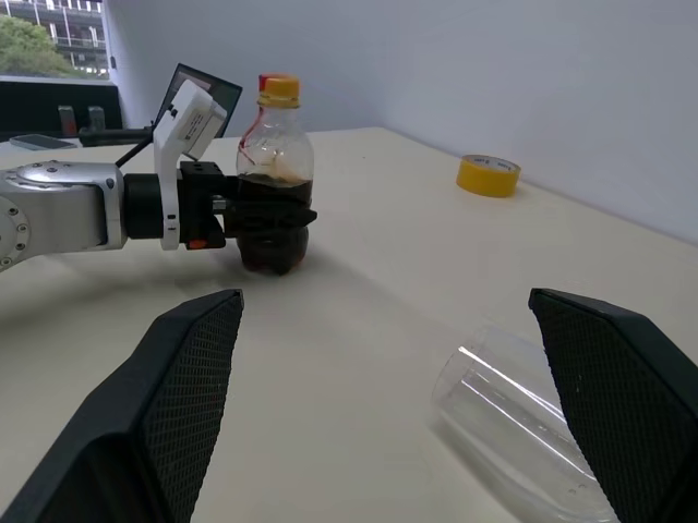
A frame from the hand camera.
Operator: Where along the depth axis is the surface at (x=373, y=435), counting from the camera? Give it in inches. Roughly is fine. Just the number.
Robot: 9
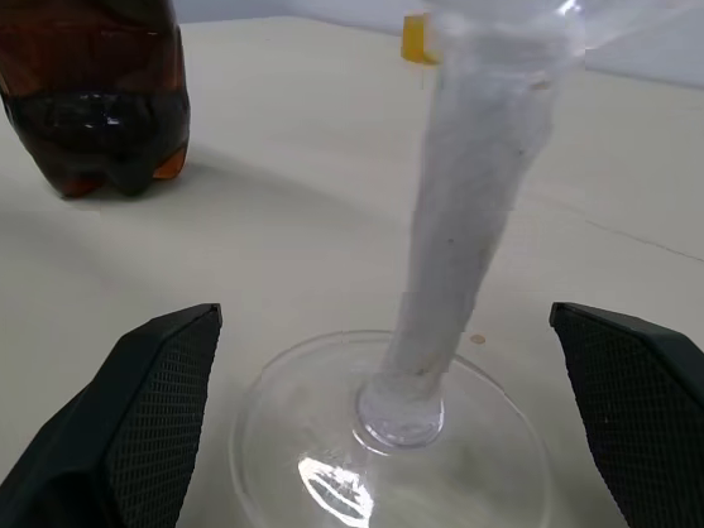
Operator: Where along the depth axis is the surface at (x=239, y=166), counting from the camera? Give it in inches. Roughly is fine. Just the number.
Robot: 10
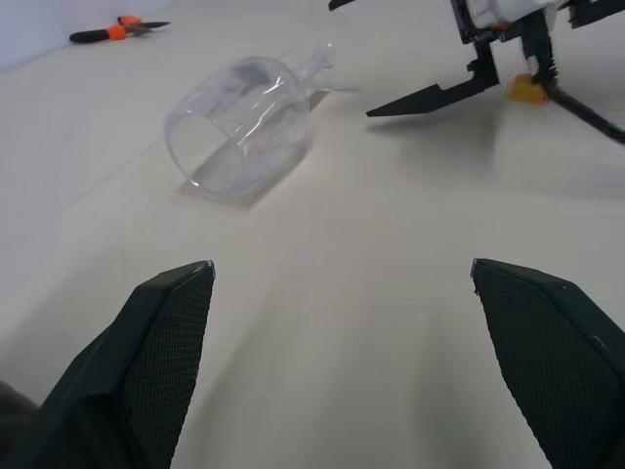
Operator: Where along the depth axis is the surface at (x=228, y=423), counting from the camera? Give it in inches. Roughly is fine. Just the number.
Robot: 5
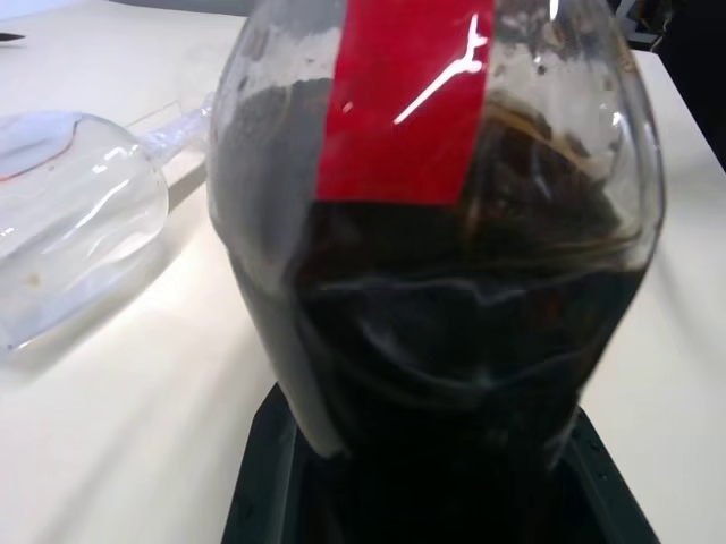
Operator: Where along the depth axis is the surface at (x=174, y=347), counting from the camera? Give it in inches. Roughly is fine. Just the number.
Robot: 6
